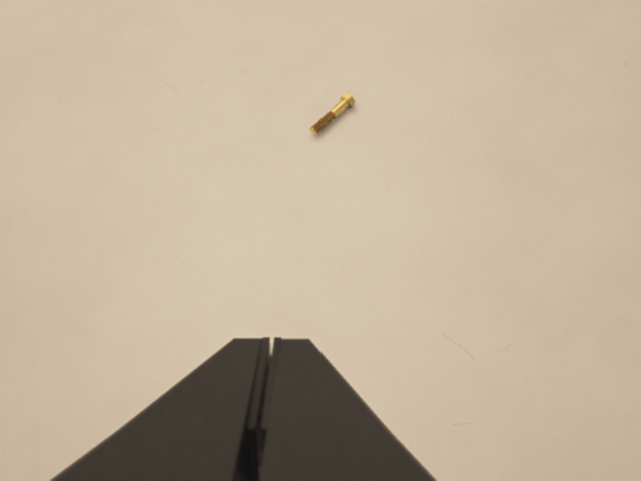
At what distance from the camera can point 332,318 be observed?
0.229 metres

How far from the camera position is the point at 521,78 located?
270 millimetres

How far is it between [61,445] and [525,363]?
0.543 ft

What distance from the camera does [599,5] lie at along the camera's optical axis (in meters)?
0.284

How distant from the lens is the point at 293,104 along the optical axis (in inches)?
11.14

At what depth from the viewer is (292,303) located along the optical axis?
234 millimetres

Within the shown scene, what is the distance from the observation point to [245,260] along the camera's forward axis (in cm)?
24.7

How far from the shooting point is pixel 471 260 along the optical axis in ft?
0.760

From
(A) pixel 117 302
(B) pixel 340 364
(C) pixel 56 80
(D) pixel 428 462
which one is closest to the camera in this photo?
(D) pixel 428 462

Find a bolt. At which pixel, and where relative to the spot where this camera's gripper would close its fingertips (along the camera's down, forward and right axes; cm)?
[334, 112], offset (-7.9, 16.2, 1.4)

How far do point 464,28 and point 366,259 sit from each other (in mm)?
128

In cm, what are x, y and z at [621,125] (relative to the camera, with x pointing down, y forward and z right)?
(-4.6, 25.1, 12.2)

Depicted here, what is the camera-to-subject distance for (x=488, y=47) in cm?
28.2

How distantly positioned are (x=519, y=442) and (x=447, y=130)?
0.423ft

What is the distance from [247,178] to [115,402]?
0.104m

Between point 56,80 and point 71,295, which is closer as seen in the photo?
point 71,295

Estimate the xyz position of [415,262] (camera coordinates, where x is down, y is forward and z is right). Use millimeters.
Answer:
(8, 235, 36)

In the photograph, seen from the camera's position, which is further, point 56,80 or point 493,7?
point 56,80
